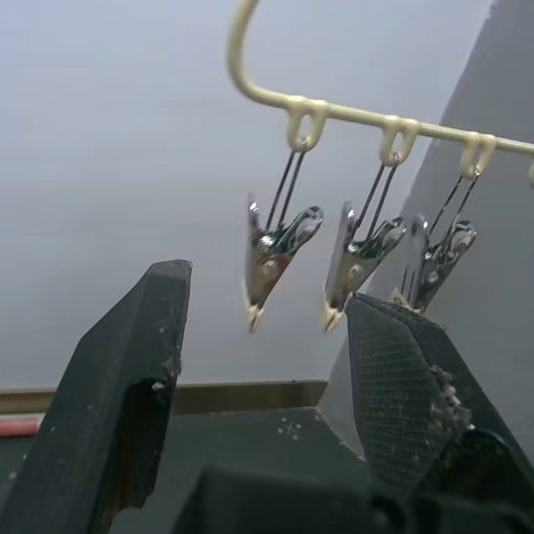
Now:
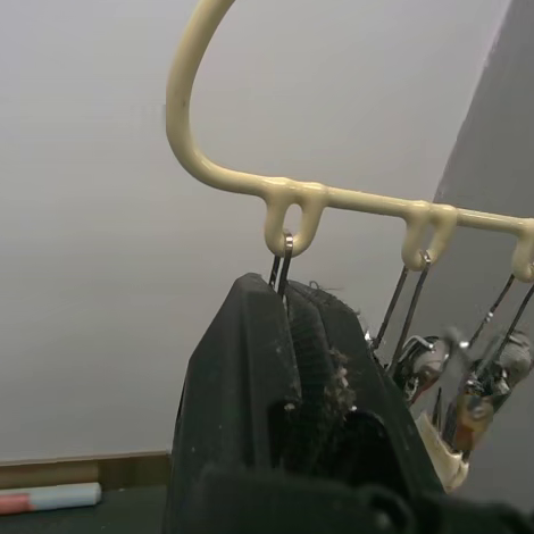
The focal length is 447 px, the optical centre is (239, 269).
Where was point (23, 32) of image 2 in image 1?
out of view
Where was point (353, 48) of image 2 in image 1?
out of view
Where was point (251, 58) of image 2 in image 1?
out of view
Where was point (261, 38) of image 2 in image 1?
out of view
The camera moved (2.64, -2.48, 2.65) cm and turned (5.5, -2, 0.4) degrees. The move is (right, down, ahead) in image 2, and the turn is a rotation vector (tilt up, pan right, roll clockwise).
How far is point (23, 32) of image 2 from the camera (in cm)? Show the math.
In image 1: out of view, so can't triangulate
Depth ≈ 42.7 cm
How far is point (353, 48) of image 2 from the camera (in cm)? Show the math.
In image 1: out of view, so can't triangulate
Depth ≈ 52.4 cm
